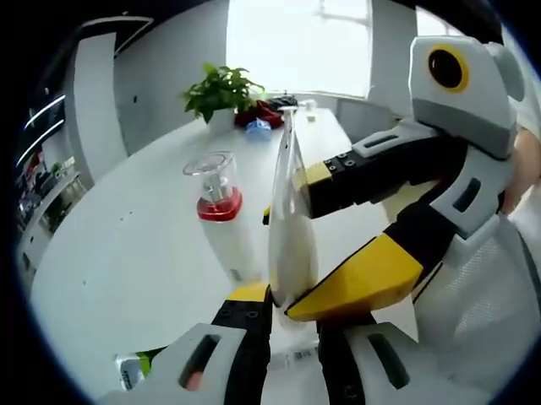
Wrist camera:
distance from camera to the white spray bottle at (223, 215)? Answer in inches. The depth is 5.6 inches.
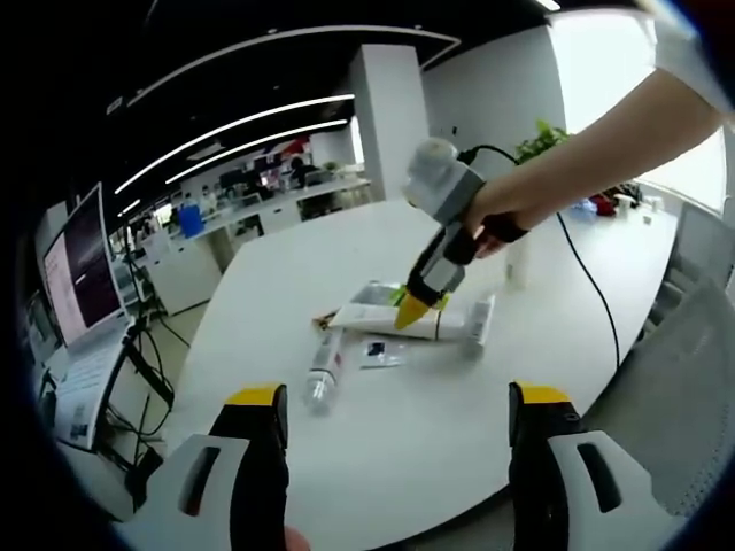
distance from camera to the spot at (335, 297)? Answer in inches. The depth is 17.7 inches.
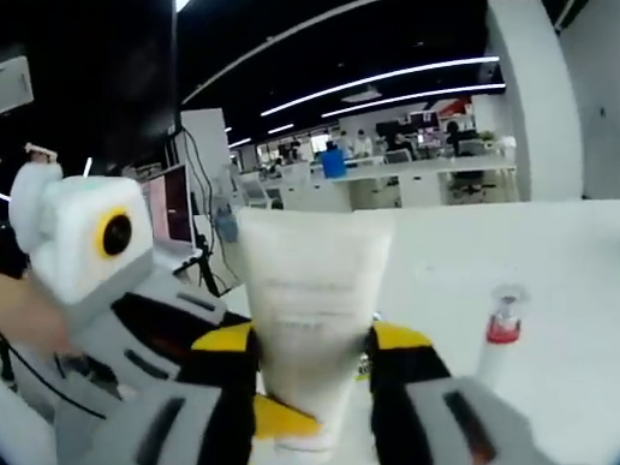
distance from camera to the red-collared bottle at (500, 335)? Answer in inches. The depth is 7.0 inches.
